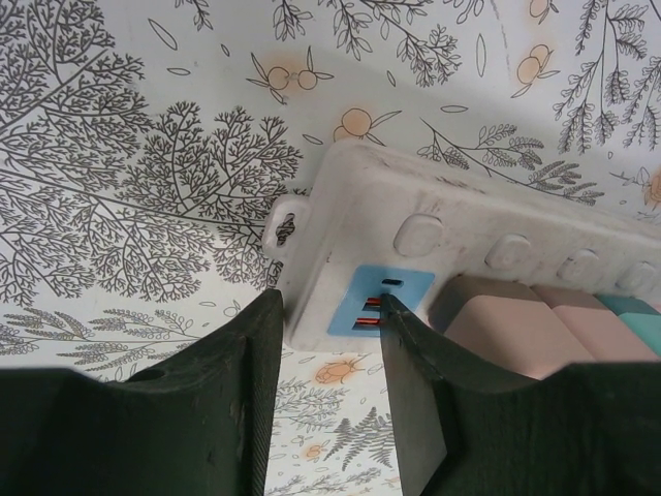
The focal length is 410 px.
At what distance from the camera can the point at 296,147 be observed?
0.138 metres

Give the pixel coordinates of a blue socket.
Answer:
(400, 292)

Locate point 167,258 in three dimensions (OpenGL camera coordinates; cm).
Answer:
(-5.9, -0.4, -15.0)

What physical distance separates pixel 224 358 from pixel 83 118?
8.3 cm

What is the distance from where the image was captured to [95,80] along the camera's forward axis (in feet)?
0.362

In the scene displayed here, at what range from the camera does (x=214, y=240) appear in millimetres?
151

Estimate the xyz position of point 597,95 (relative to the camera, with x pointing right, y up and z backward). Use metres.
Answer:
(0.108, 0.061, -0.159)

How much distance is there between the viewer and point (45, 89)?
4.27 inches

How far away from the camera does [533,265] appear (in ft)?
0.538

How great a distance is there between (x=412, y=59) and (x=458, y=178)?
0.044 meters

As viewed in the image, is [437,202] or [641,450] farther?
[437,202]

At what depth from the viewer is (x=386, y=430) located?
0.276 m

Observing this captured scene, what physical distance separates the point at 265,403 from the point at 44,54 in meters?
0.108

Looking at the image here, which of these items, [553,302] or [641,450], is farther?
[553,302]

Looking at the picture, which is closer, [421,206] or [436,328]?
[421,206]

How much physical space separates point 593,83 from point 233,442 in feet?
0.580

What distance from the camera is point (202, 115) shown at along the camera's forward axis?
4.86 inches

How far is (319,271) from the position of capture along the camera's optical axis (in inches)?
5.38
